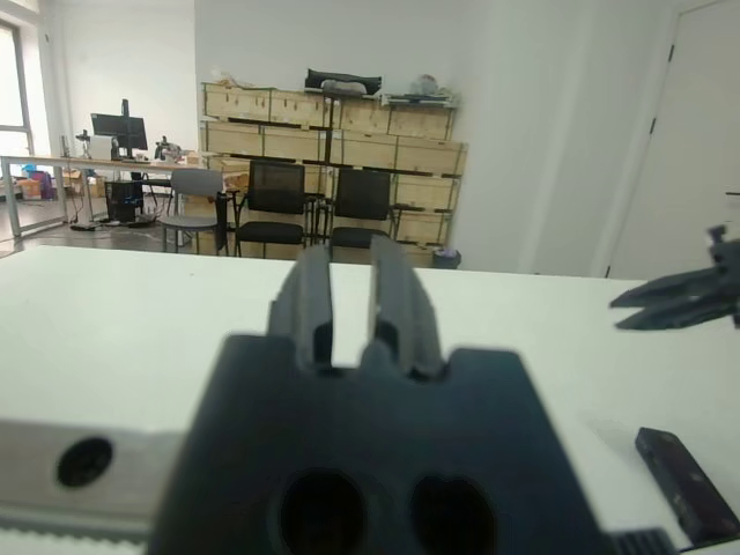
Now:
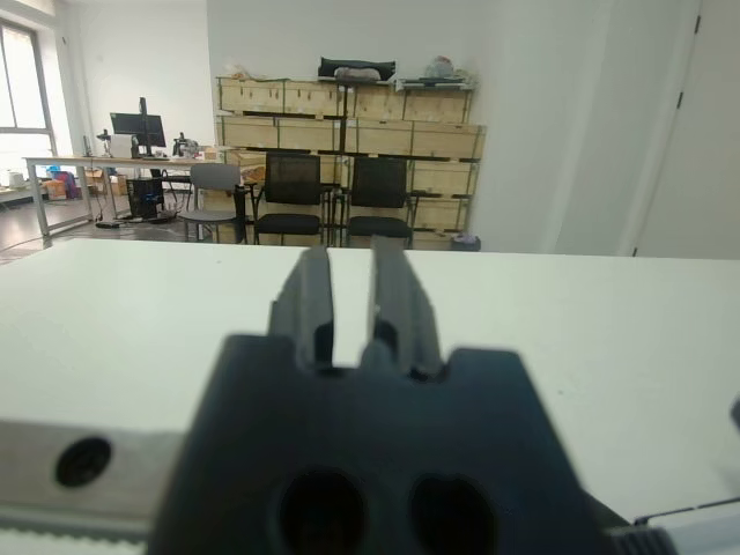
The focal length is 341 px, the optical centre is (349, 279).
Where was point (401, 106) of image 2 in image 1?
[386, 121]
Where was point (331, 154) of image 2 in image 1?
[316, 164]
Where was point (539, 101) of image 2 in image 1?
[519, 121]
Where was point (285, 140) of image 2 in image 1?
[269, 148]
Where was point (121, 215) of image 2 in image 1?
[98, 218]
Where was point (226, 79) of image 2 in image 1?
[211, 85]
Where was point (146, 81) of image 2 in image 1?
[129, 83]
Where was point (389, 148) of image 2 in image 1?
[373, 161]
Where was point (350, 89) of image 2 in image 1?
[337, 101]
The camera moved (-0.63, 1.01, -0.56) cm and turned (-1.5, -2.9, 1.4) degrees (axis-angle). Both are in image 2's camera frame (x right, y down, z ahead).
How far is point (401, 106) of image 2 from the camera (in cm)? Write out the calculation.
In image 1: (386, 121)
Lens distortion: small
Without the rotation = (386, 121) rotated by (1.5, 2.9, -1.4) degrees = (400, 108)
Parallax in y = 108 - 106 = 2 px, too small to triangulate
Depth by eye ≈ 270.2 cm
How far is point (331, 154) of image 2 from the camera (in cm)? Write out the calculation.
In image 1: (316, 164)
Lens distortion: small
Without the rotation = (316, 164) rotated by (1.5, 2.9, -1.4) degrees = (330, 155)
Parallax in x = 330 - 331 = -1 px, too small to triangulate
Depth by eye ≈ 278.2 cm
